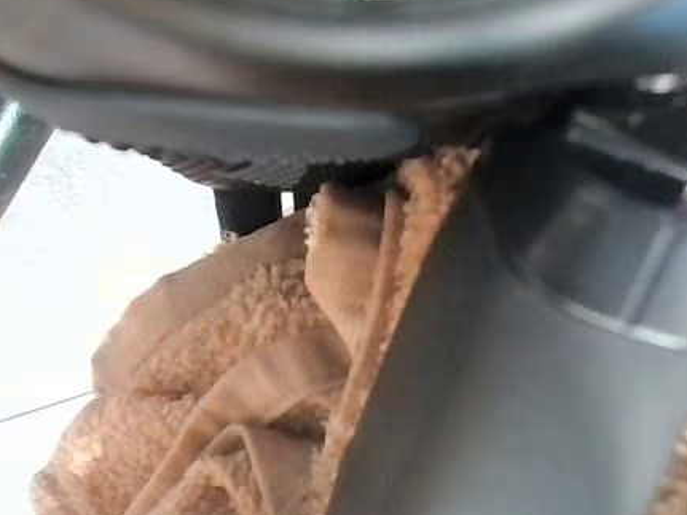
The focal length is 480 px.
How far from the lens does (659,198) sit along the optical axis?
0.06 m

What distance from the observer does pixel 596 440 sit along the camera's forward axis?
6.0cm

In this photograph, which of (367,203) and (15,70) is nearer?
(15,70)

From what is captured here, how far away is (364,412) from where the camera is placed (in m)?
0.07

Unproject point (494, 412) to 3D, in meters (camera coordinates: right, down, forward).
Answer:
(0.020, 0.020, 0.061)

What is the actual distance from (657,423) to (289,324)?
0.06m

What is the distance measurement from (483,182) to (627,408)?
0.03 metres

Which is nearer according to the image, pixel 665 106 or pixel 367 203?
pixel 665 106

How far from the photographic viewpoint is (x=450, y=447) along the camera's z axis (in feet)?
0.20

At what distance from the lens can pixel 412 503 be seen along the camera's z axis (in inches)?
2.55

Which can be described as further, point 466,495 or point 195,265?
point 195,265

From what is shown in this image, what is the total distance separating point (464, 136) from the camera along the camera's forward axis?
0.209 feet

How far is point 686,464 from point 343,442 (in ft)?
0.17

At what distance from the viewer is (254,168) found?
0.08 meters

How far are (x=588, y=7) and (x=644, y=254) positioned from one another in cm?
2.7

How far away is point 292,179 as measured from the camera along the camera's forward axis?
84 millimetres

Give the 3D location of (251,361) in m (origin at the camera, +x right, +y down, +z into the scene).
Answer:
(-0.018, 0.020, 0.091)

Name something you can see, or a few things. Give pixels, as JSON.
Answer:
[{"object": "folded cloth", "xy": [203, 453]}]
